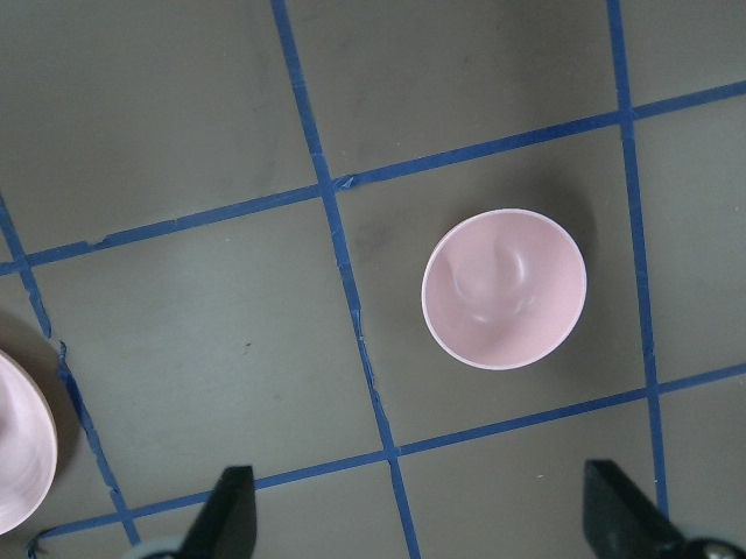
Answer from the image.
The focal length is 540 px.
Input: Width across the bowl, please. [centimeters]
Output: approximately 11.8 cm
Input: How much distance separates the camera from the bowl? [centimeters]
Output: approximately 43.8 cm
